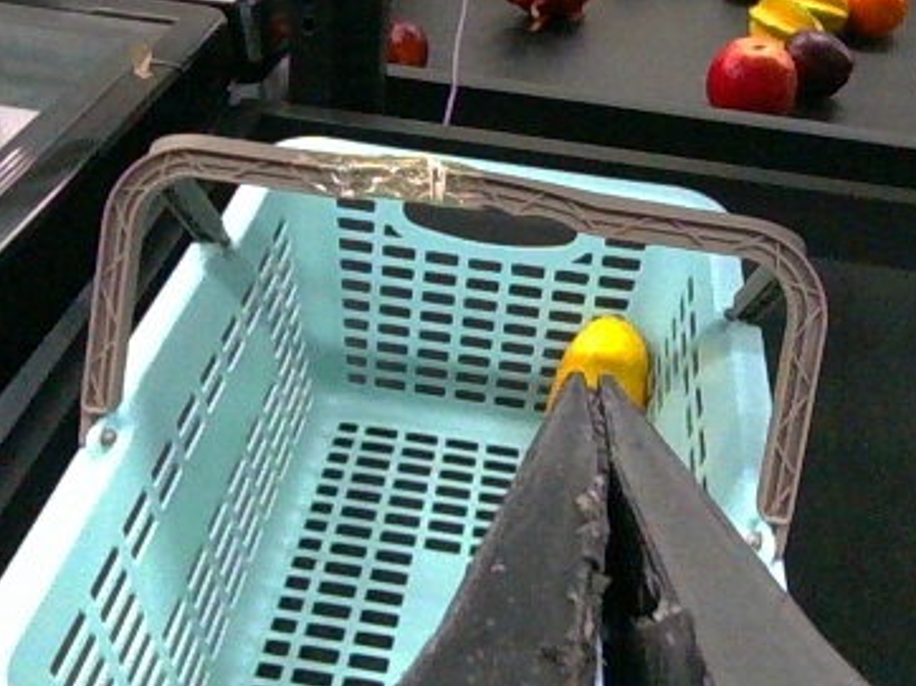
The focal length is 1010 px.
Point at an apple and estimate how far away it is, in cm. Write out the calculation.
Location: (750, 74)
Opposite edges: (710, 69), (798, 80)
Apparent size = sqrt((798 - 710)^2 + (80 - 69)^2) = 89 px
Physical size ≈ 9.6 cm
Depth = focal length * physical size / apparent size = 1010 * 9.6 / 89 = 108.9 cm
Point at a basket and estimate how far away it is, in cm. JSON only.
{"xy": [249, 548], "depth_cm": 58.6}
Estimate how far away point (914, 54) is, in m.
1.333
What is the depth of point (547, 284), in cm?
65.5
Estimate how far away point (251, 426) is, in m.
0.578
